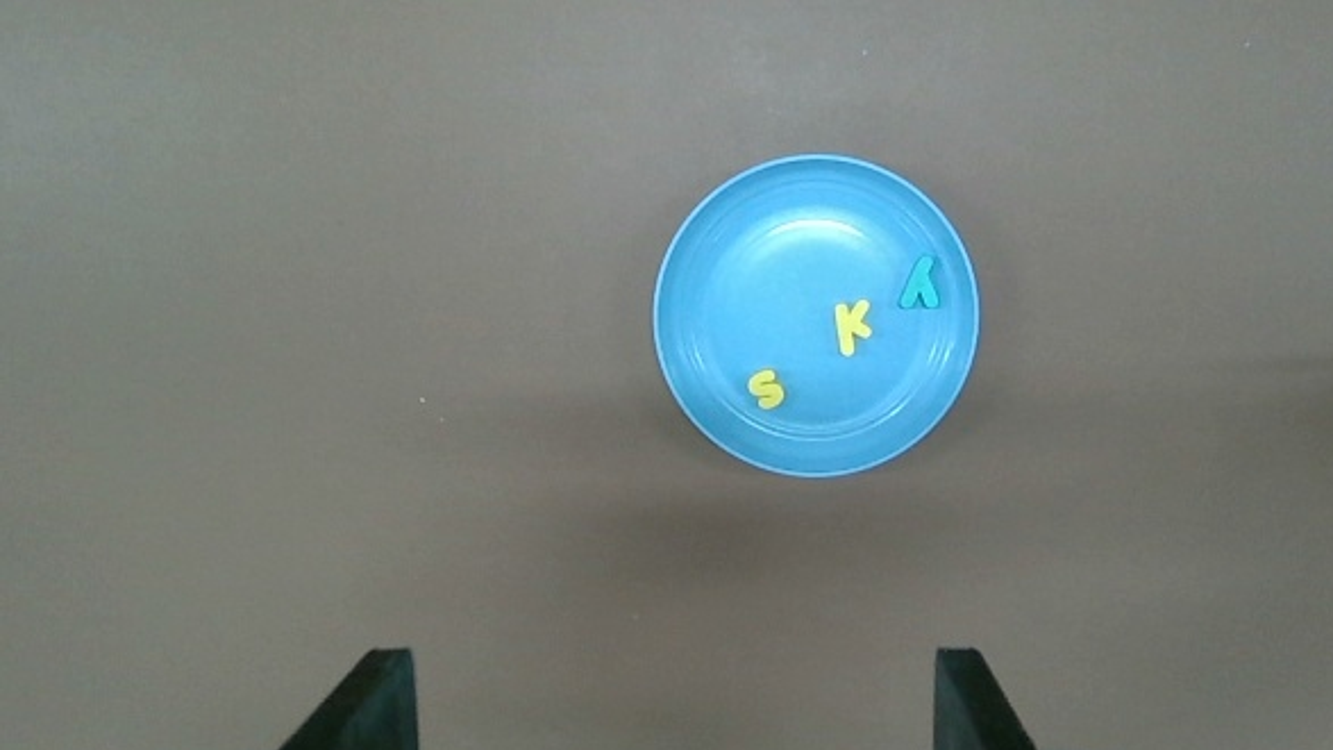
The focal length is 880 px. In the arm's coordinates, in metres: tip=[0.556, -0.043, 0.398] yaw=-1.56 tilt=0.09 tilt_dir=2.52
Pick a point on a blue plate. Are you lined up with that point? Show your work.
Blue plate: pixel (750, 269)
Going straight down, the gripper lands at: (751, 332)
Error right in the image ≈ -0.001 m
Error up in the image ≈ 0.040 m
Image right, in the arm's axes = (cos(yaw), sin(yaw)) = (cos(-1.56), sin(-1.56)) = (0.011, -1.000)
Image up, in the arm's axes = (-sin(yaw), cos(yaw)) = (1.000, 0.011)
Move = error right * image right + error up * image up = -0.001 * (0.011, -1.000) + 0.040 * (1.000, 0.011) = (0.040, 0.001) m
Target = tip + move = (0.556, -0.043) + (0.040, 0.001) = (0.596, -0.042) m
Length of the move = sqrt(0.040^2 + 0.001^2) = 0.040 m
Lined up (within 0.02 m)? 0.040 >= 0.02, so no
